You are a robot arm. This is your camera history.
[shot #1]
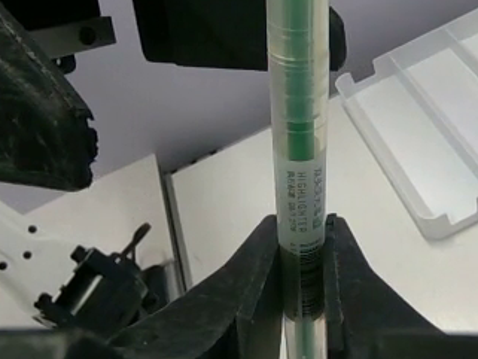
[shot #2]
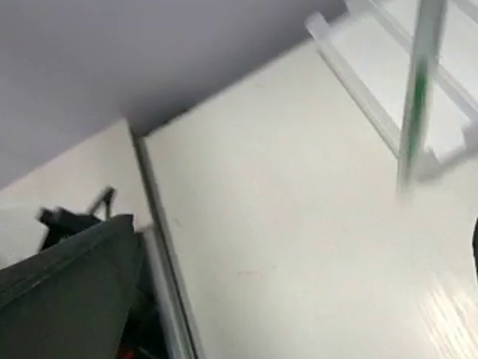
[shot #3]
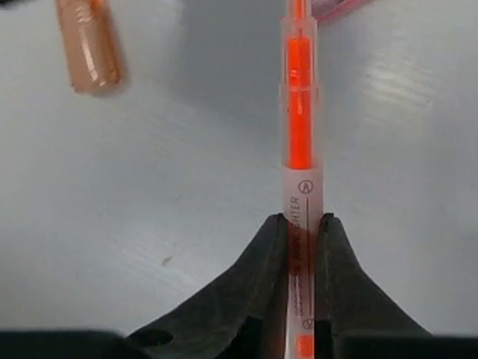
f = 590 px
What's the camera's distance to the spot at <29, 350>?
0.036 m
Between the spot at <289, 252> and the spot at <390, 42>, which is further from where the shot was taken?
The spot at <390, 42>
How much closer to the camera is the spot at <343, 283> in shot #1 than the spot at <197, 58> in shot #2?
0.659 m
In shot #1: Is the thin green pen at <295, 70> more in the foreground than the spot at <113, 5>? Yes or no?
Yes
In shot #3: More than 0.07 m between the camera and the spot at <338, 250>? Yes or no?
Yes
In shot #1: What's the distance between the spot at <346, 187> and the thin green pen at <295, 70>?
0.573 m
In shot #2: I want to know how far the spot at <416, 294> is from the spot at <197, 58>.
0.427 m
